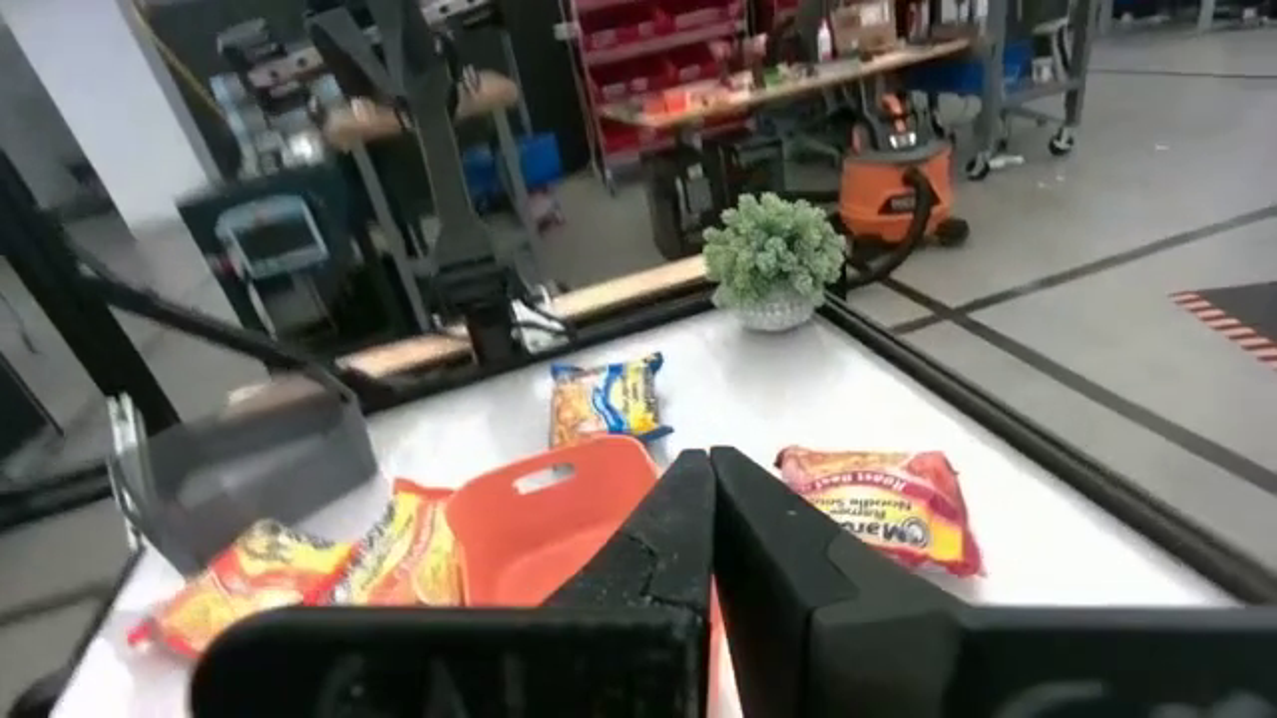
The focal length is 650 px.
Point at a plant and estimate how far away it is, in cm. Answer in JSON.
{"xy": [777, 254], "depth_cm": 62.2}
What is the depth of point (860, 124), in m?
2.838
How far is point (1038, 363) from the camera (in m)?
1.924
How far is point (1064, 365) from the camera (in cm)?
189.6
